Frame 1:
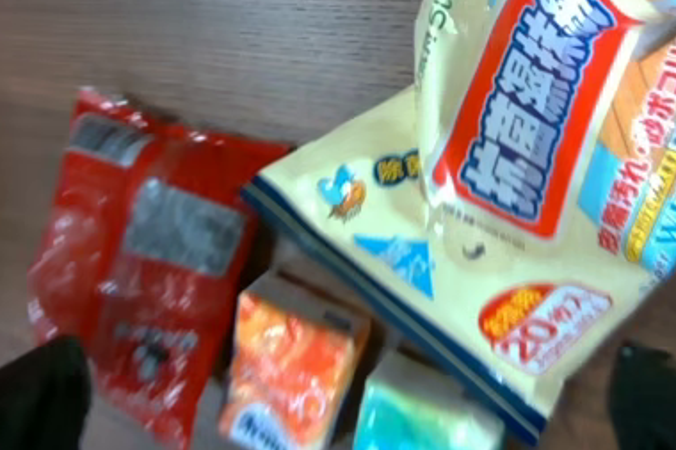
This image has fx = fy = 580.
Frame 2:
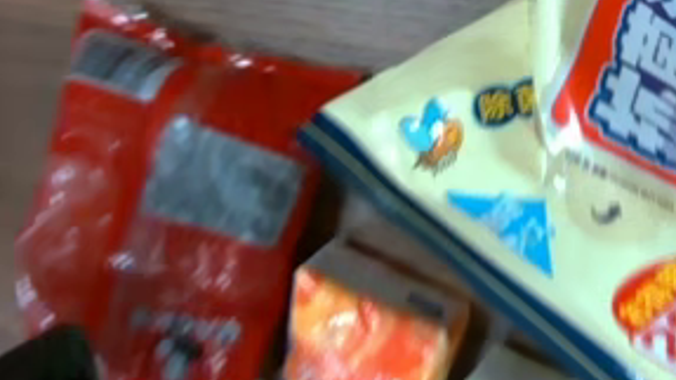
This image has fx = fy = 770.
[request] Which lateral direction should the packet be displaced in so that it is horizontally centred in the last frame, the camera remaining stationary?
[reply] Right
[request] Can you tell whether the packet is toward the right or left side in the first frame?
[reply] Left
